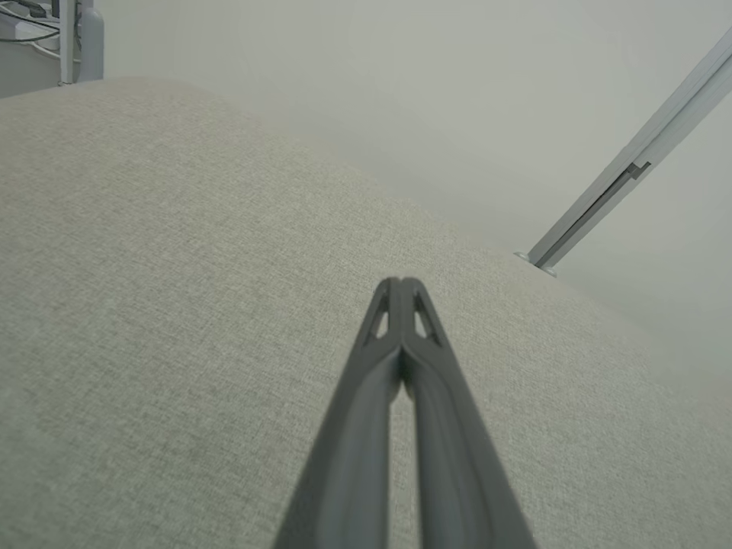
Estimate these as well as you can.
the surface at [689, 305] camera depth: 693 millimeters
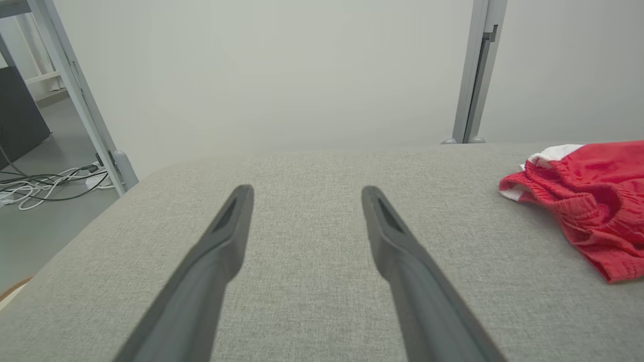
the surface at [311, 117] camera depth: 733 millimeters
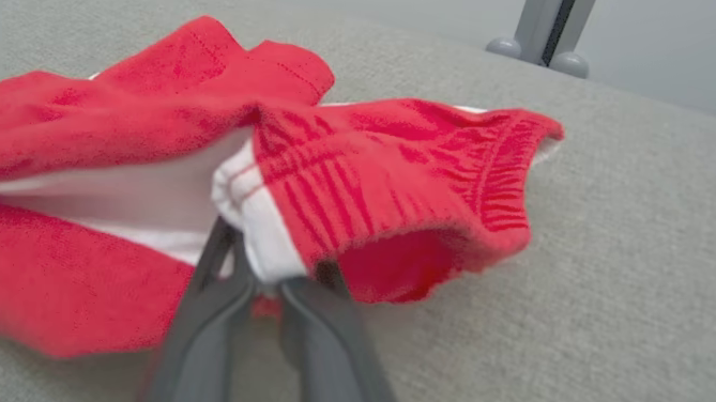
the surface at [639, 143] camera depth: 283 millimeters
